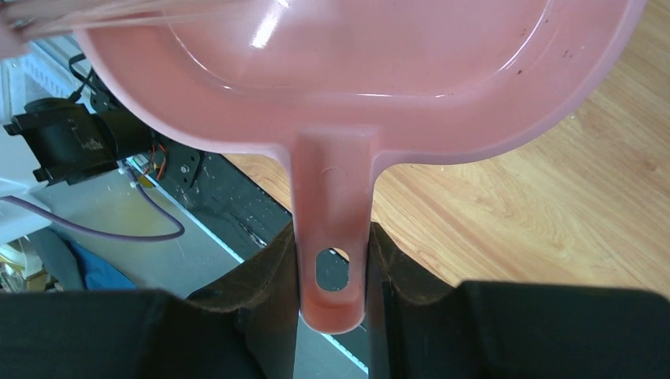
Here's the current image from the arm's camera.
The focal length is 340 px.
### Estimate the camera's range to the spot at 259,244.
About 44.7 cm.

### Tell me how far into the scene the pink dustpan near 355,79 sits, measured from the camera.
About 11.9 cm.

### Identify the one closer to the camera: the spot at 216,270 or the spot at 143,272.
The spot at 216,270.

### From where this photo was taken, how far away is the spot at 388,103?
About 11.9 cm.

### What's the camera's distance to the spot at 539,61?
About 9.8 cm.

